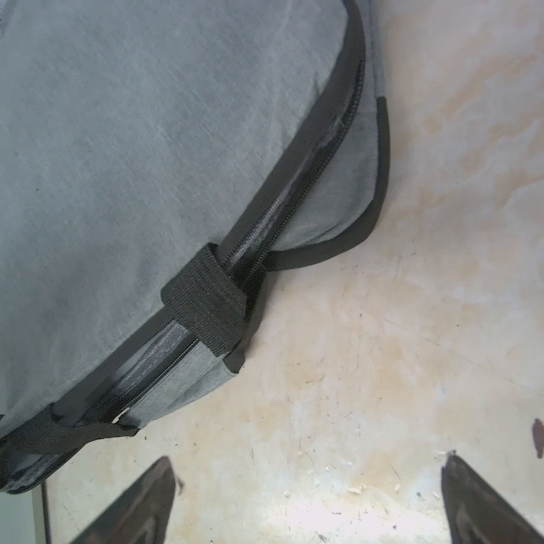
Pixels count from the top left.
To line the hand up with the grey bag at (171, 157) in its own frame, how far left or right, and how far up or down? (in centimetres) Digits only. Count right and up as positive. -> (-7.6, 7.1)
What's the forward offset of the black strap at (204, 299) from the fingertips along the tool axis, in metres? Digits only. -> 0.070
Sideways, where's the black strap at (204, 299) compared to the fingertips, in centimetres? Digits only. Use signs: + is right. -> -5.4
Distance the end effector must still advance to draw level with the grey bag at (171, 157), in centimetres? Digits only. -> 11.2
